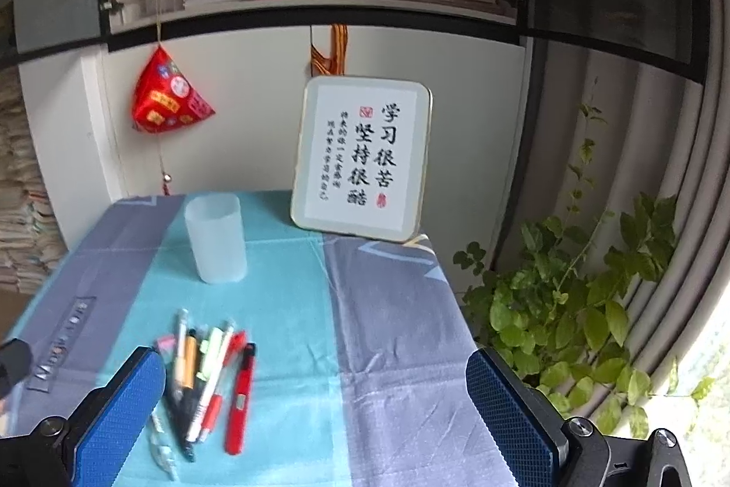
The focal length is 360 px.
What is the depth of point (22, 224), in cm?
98.7
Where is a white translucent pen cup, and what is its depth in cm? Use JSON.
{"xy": [210, 240], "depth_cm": 40.9}
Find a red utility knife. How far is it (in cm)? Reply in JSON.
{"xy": [243, 382], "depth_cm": 31.7}
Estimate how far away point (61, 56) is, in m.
0.61
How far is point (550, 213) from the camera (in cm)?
76.6
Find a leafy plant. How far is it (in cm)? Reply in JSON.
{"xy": [553, 316], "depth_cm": 51.3}
